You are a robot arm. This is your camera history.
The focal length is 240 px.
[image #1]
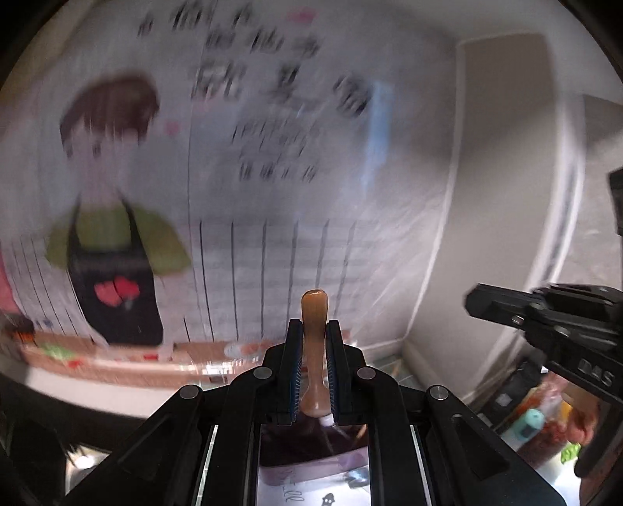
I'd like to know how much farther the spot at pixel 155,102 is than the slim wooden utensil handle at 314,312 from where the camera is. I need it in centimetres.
7.1 cm
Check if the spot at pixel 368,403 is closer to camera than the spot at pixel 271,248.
yes
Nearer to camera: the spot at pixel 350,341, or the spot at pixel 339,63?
the spot at pixel 339,63
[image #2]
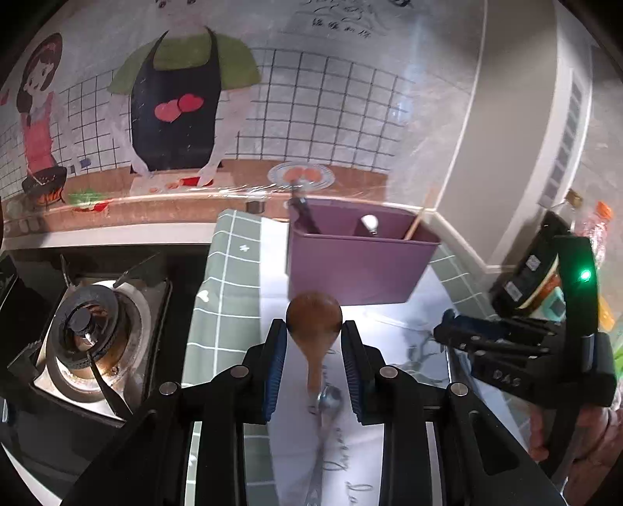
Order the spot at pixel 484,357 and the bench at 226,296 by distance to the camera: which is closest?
the spot at pixel 484,357
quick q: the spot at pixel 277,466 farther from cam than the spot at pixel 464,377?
no
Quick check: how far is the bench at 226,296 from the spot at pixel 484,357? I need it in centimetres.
27.7 cm
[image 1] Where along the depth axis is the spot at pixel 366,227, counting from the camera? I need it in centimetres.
34.2 cm
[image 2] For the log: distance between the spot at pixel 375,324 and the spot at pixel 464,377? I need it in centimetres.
14.8 cm
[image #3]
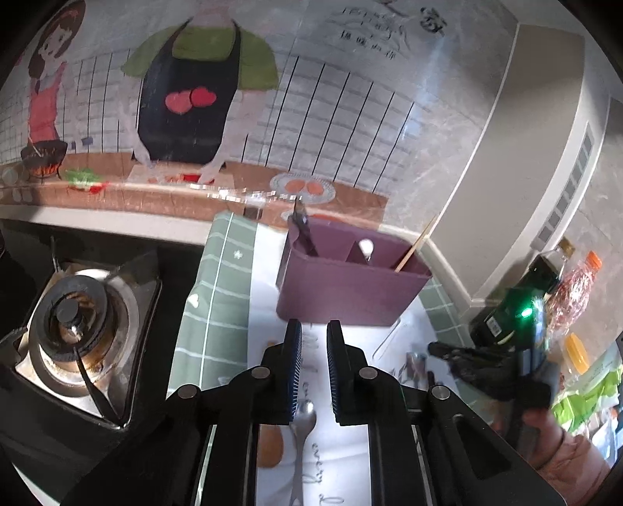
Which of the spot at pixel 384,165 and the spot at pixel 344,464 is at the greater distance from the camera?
the spot at pixel 384,165
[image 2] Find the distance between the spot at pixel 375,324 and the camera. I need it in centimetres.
29.8 cm
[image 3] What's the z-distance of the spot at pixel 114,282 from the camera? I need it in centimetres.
23.7 cm
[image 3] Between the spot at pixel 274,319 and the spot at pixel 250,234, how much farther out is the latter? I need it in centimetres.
10.0 cm
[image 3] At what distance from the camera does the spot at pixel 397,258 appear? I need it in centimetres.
34.9 cm
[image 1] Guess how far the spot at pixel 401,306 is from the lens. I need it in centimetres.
44.5 cm
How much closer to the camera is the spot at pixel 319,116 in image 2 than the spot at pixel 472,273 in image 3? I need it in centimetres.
5.1 cm
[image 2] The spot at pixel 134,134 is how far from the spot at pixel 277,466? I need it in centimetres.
50.1 cm
